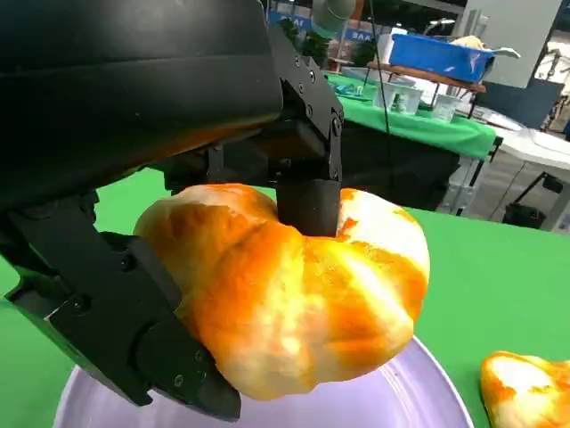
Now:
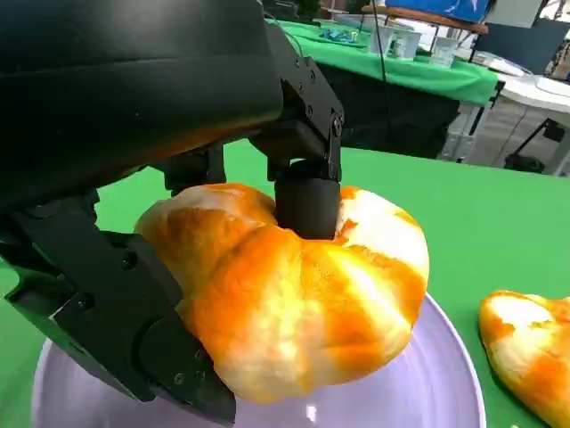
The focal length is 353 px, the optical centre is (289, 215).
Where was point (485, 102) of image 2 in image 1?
[485, 155]
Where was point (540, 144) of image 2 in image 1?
[539, 193]
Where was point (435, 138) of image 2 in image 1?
[435, 188]
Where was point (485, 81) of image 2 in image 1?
[484, 136]
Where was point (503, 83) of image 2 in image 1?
[501, 139]
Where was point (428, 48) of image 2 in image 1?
[429, 103]
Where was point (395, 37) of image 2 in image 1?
[399, 92]
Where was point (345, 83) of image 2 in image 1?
[350, 134]
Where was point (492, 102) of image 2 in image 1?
[491, 156]
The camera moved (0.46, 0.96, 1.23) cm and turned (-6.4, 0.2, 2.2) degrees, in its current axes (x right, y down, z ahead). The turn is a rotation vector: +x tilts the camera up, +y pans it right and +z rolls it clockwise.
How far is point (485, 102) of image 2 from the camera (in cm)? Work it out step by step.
Same point in image 1: (485, 155)
Lens distortion: small
With the camera's turn undone = (485, 155) rotated by (6.4, -0.2, -2.2) degrees = (485, 106)
Shift in y = 106 − 102 = 4 px, too small to triangulate
Depth ≈ 78.0 cm
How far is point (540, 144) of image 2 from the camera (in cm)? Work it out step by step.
Same point in image 1: (539, 193)
Lens distortion: small
With the camera's turn undone = (539, 193) rotated by (6.4, -0.2, -2.2) degrees = (539, 143)
Shift in x = 539 − 540 = -1 px, too small to triangulate
Depth ≈ 251.0 cm
